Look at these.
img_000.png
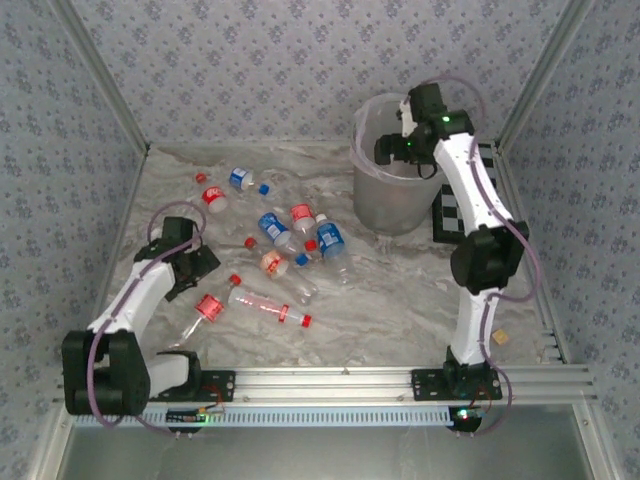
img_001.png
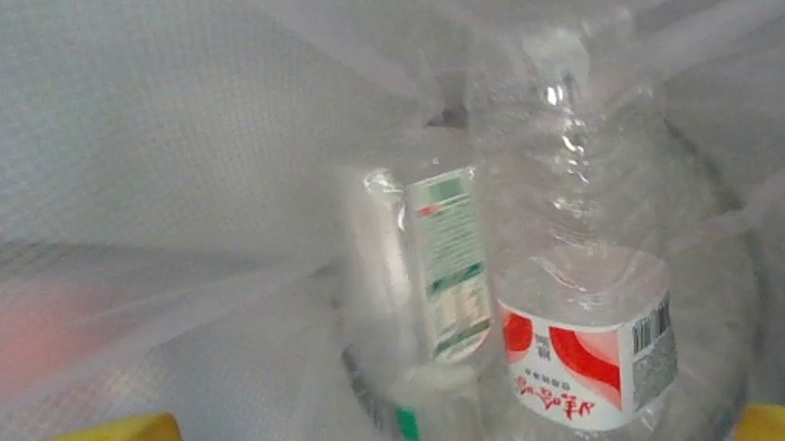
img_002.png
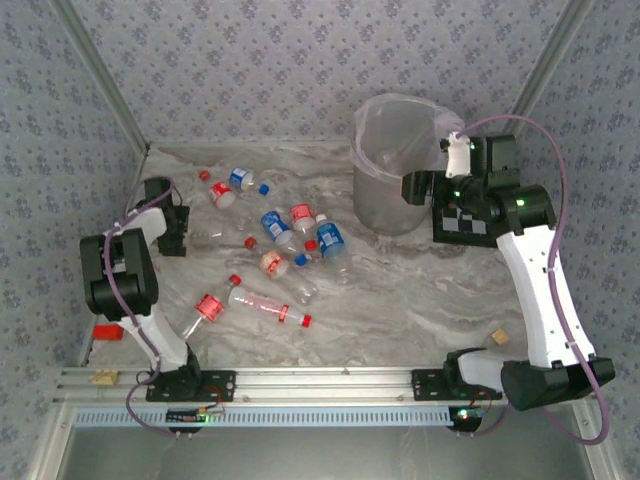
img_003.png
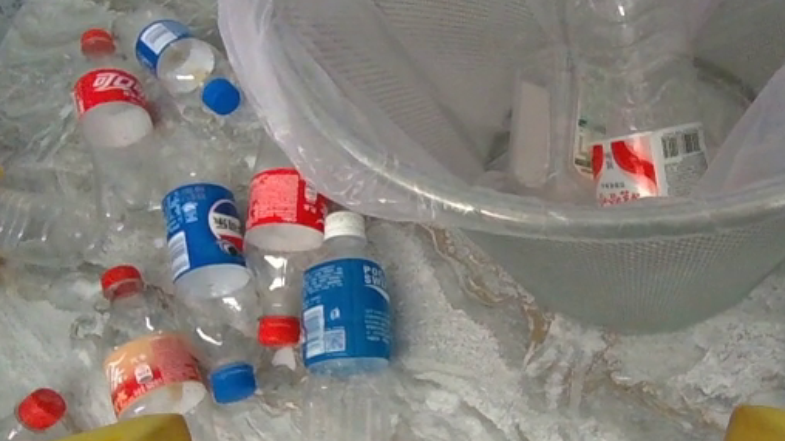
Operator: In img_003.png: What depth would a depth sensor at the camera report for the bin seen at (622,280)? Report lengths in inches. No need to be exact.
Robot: 9
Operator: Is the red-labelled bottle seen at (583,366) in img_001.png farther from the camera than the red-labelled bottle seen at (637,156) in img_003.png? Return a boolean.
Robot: false
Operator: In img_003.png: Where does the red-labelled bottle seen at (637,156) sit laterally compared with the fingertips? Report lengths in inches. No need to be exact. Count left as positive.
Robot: -4
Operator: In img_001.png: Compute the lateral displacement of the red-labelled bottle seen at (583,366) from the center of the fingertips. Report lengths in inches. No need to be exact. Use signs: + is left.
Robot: -2
